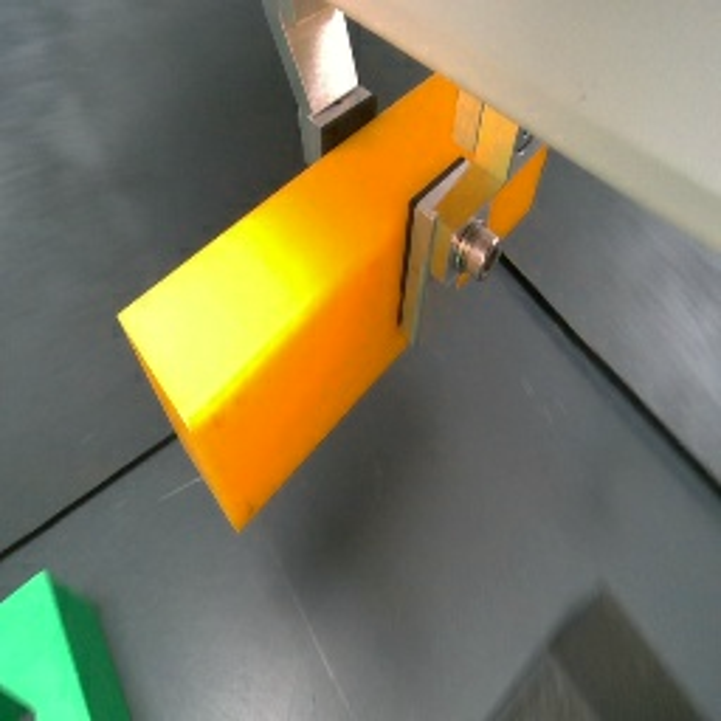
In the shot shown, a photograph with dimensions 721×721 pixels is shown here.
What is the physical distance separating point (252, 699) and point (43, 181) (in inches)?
9.45

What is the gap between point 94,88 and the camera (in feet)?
0.812

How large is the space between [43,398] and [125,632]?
0.364 ft

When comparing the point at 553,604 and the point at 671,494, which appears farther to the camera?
the point at 671,494

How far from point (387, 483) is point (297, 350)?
0.189 meters

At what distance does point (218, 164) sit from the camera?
28.1 centimetres

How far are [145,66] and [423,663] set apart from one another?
0.302 m

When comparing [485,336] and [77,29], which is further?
[485,336]

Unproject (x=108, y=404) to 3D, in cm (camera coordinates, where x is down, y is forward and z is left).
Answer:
(1.9, 26.9, 15.0)

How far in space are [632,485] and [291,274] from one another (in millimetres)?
279

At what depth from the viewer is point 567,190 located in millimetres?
342

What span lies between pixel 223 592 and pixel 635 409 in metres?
0.294

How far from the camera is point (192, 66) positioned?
268 mm

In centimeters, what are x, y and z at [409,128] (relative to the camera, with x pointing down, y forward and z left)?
(-5.6, 13.9, -1.8)

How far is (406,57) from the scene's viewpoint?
0.333 m

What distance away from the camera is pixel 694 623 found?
0.253m

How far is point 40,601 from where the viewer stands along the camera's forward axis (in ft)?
0.659

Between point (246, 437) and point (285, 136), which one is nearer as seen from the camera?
point (246, 437)

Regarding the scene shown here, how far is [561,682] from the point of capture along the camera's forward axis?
0.758 ft

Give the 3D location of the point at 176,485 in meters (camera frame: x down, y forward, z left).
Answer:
(0.059, 0.280, 0.112)

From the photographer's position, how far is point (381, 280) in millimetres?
126

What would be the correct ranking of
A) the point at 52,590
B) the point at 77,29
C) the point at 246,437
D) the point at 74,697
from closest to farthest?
the point at 246,437 < the point at 74,697 < the point at 52,590 < the point at 77,29

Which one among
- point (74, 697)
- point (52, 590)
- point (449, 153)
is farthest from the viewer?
point (52, 590)
